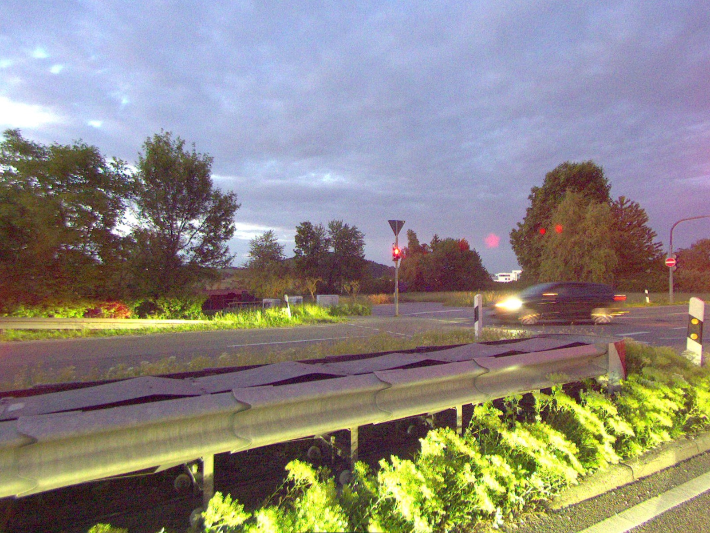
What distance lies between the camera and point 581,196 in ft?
125

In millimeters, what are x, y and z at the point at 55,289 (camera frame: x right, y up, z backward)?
(-10783, -806, -15380)

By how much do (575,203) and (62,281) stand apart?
3393 cm

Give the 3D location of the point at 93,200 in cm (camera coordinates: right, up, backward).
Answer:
(-863, 210, -1415)

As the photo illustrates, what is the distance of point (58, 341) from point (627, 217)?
41.2 meters

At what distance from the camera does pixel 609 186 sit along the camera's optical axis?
1554 inches

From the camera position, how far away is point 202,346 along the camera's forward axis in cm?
1012

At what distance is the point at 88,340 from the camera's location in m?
11.4

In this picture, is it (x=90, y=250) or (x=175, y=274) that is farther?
(x=175, y=274)

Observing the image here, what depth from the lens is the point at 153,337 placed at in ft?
39.3

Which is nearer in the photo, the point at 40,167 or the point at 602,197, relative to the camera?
the point at 40,167

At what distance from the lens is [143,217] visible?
49.3ft

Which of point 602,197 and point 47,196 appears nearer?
point 47,196

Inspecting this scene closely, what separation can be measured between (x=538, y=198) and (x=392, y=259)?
25370 mm

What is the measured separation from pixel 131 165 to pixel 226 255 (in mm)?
5015

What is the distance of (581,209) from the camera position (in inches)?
1350

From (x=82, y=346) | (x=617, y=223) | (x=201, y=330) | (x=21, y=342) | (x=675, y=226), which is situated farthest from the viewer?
(x=617, y=223)

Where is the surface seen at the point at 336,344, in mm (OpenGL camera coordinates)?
(-442, -1758, -10237)

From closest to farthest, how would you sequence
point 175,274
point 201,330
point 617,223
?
point 201,330, point 175,274, point 617,223

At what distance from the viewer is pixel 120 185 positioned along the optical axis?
15165 millimetres

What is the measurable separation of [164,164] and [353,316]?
9.84 metres

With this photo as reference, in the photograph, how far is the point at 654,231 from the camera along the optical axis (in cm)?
3803

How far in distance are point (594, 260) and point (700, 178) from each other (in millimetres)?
31356
